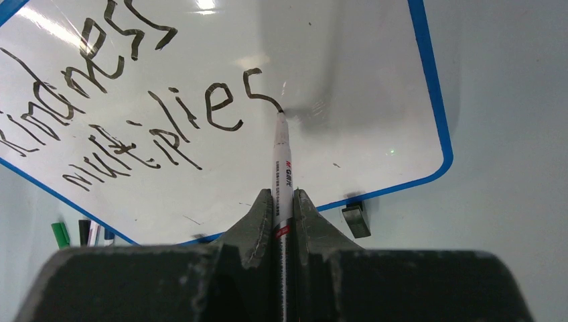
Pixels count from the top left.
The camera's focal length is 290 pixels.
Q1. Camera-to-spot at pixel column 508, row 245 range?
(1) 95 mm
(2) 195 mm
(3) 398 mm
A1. (2) 195 mm

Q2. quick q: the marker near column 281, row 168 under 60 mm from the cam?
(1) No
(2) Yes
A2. (1) No

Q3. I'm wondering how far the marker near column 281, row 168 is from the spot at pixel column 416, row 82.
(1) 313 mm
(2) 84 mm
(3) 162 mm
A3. (2) 84 mm

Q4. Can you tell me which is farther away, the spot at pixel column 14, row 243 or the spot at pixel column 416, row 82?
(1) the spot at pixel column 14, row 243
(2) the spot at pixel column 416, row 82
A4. (1) the spot at pixel column 14, row 243

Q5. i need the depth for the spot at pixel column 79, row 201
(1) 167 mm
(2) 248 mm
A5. (2) 248 mm

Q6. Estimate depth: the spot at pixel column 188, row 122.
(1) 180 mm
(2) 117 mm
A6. (1) 180 mm

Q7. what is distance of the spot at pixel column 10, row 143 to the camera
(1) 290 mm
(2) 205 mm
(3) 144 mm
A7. (2) 205 mm

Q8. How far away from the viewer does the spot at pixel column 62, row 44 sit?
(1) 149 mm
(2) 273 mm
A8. (1) 149 mm

